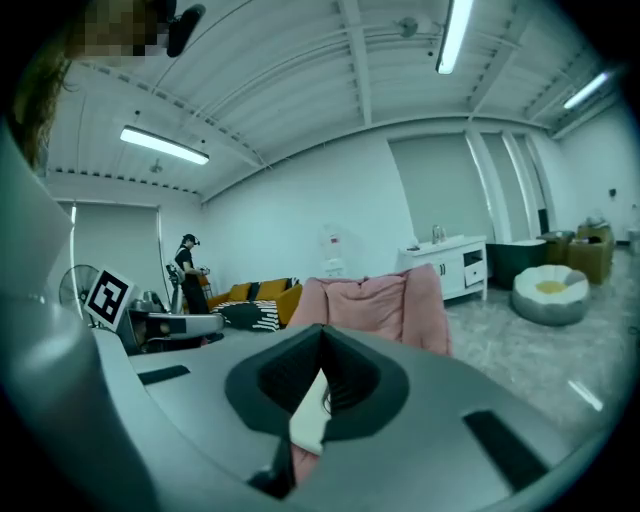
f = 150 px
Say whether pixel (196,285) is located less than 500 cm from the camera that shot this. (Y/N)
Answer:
Y.
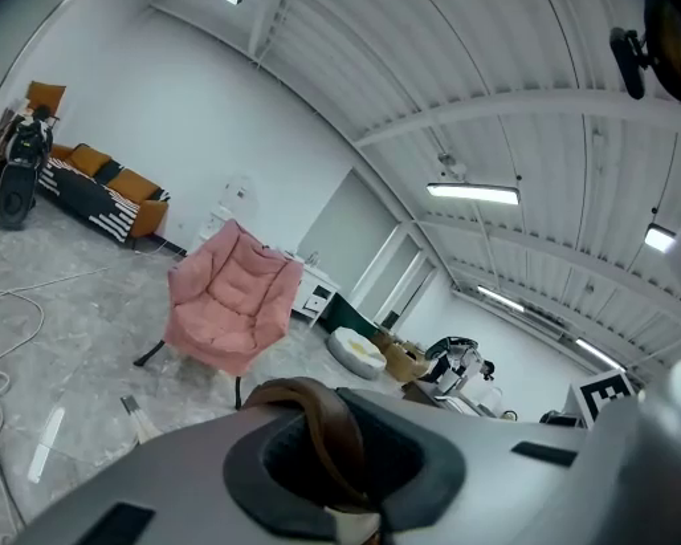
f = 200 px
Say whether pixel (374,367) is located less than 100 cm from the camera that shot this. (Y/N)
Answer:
N.
